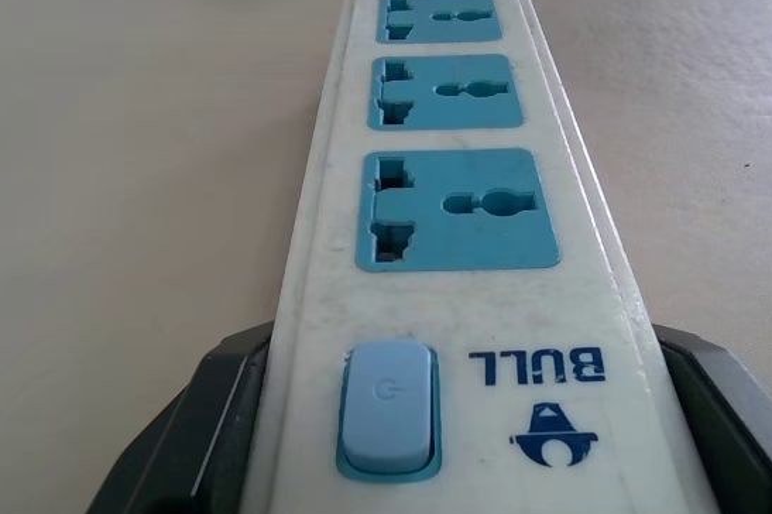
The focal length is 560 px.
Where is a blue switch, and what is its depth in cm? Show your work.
Position in the image: (388, 410)
Endpoints: (388, 339), (388, 480)
Size in the image = 480 - 339 = 141 px
Real size ≈ 1.8 cm
Depth = focal length × real size / size in the image = 560 × 1.8 / 141 = 7.1 cm
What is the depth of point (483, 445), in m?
0.067
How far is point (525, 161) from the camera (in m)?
0.103
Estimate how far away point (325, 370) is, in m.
0.075
